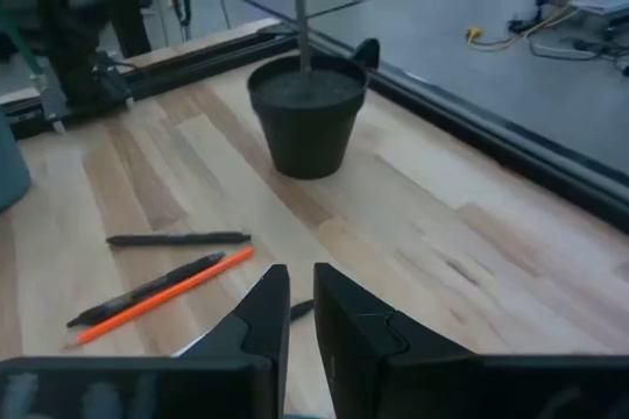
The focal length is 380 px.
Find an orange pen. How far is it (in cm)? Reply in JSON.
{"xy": [228, 262], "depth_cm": 34.4}
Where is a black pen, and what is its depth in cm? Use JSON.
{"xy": [117, 304], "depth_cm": 32.2}
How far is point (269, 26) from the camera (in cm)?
71.3
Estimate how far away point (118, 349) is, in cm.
29.7
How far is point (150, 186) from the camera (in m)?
0.438
